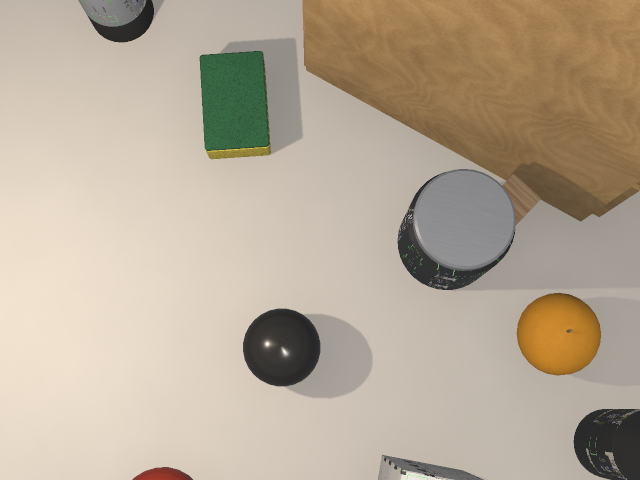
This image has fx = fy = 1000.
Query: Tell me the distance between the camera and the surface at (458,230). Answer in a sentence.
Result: It's roughly 78.4 centimeters from the lens.
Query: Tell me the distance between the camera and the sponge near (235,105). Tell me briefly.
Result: Depth: 88.8 centimeters.
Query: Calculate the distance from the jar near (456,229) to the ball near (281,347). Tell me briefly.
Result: Looks like 17.4 centimeters.
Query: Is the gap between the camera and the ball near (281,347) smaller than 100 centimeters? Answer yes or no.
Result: Yes
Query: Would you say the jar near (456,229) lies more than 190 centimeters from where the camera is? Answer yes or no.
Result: No
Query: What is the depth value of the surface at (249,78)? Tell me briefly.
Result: Around 89.2 centimeters.
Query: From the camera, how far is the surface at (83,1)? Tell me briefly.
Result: Maybe 85.2 centimeters.
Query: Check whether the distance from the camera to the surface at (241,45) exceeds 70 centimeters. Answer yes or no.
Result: Yes
